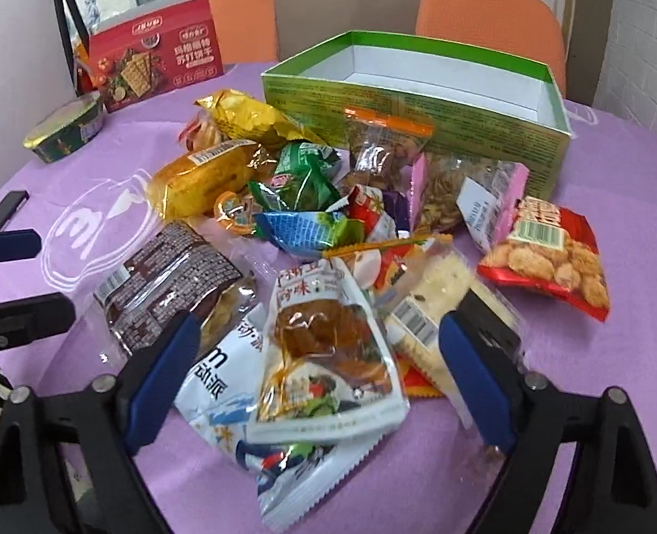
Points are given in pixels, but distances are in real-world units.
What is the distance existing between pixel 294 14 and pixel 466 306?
0.87 metres

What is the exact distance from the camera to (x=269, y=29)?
0.74m

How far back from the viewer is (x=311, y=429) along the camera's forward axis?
0.12 meters

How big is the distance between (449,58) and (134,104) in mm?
501

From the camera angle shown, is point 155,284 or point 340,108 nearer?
point 155,284

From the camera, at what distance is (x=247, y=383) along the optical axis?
0.434 ft

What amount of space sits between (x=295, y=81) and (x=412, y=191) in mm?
150

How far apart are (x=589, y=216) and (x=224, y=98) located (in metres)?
0.33

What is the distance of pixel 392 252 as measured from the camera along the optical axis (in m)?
0.17

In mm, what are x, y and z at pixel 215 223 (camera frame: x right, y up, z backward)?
(-82, 30, -228)

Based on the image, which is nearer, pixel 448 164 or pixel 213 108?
pixel 448 164

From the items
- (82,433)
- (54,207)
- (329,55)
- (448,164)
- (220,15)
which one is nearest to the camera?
(82,433)

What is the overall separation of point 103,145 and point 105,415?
0.45m

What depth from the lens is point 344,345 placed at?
0.13m

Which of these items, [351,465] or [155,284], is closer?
[351,465]

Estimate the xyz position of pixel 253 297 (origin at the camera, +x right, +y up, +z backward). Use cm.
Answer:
(-4.1, -1.7, -17.9)

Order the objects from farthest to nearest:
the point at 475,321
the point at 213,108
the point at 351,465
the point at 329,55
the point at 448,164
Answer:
the point at 329,55
the point at 213,108
the point at 448,164
the point at 475,321
the point at 351,465

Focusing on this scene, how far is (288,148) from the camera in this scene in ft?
0.78

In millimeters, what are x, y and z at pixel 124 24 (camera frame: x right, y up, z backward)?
(-344, 394, -358)

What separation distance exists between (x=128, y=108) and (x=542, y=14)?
2.824 ft

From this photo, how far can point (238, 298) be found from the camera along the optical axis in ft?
0.56

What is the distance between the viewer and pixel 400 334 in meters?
0.14

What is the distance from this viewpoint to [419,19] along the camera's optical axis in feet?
1.79
